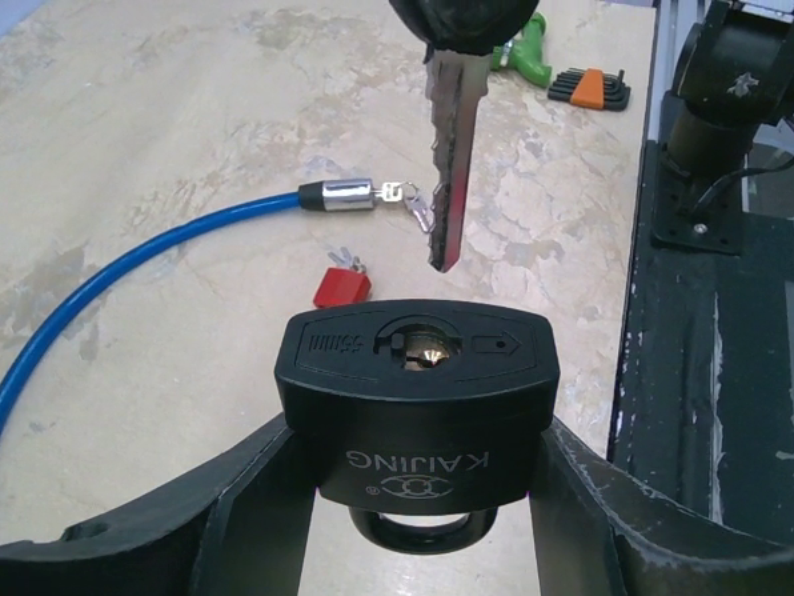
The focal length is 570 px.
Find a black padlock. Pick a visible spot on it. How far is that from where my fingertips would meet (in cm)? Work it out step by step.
Where the fingertips would meet: pixel (422, 419), depth ≈ 14.8 cm
Black padlock: pixel (418, 379), depth ≈ 10.9 cm
Ahead = object depth − fingertip depth = 10.9 − 14.8 = -3.9 cm
Right of the fingertips ≈ 0.1 cm
Down from the fingertips ≈ -1.4 cm
Distance = √(ahead² + right² + down²) = √((-3.9)² + 0.1² + (-1.4)²) = 4.1 cm
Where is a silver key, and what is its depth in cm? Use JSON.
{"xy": [458, 72], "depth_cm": 7.8}
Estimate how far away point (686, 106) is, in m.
0.442
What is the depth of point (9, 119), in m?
0.553
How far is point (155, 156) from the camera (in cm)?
52.2
